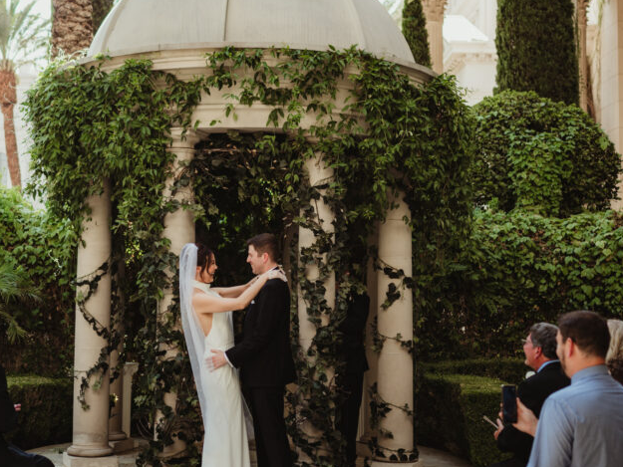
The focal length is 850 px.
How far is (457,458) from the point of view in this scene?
1031 centimetres

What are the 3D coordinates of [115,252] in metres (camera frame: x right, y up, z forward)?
(-2.19, -0.21, 9.31)

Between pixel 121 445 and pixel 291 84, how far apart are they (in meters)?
4.69

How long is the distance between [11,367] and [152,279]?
4.85 meters

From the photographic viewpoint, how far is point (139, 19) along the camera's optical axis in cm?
875

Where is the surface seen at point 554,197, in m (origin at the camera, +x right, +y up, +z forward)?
(4.10, 0.61, 14.71)

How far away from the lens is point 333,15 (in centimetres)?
874

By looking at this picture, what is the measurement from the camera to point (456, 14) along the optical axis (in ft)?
181

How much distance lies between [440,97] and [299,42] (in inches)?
63.8

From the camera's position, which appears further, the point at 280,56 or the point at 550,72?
the point at 550,72

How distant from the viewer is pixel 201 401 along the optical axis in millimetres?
7267

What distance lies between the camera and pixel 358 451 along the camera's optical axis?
9.96 meters

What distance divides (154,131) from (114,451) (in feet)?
12.5

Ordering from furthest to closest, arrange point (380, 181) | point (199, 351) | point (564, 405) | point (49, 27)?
point (49, 27) → point (380, 181) → point (199, 351) → point (564, 405)

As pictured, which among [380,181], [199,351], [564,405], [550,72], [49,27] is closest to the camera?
[564,405]

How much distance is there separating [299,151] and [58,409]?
453 centimetres

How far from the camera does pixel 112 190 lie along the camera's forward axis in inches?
360

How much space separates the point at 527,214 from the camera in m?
13.1

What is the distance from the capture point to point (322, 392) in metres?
8.26

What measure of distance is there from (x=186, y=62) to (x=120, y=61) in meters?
0.77

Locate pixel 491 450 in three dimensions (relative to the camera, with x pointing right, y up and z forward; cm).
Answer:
(183, -221, 889)

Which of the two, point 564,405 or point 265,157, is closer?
point 564,405
